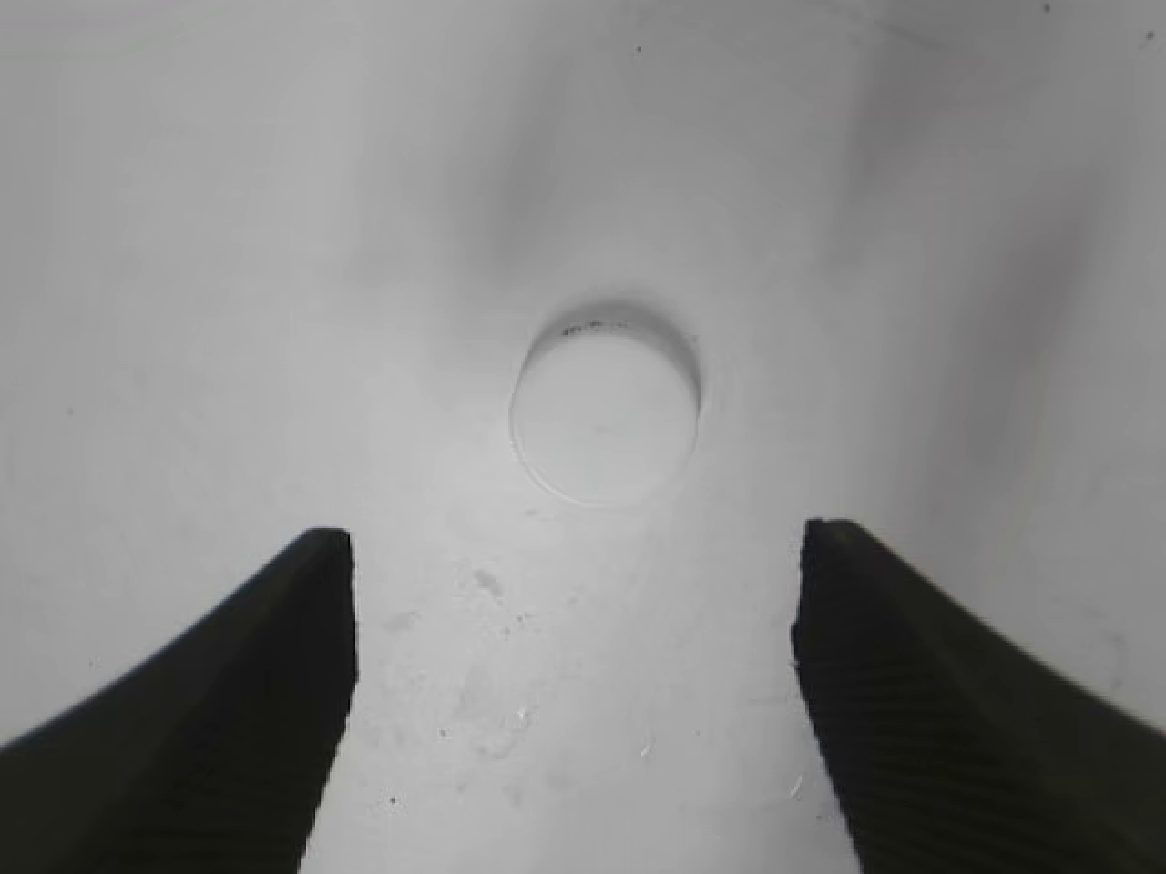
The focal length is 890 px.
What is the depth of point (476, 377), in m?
0.197
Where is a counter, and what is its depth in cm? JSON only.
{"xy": [221, 221], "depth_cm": 19.0}
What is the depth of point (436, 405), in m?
0.200
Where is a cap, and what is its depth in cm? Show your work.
Location: (605, 412)
Opposite edges: (606, 303), (606, 507)
Size in the image = 507 - 303 = 204 px
True size ≈ 4.7 cm
Distance = focal length · true size / size in the image = 890 · 4.7 / 204 = 20.5 cm
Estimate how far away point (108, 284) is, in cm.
19.7
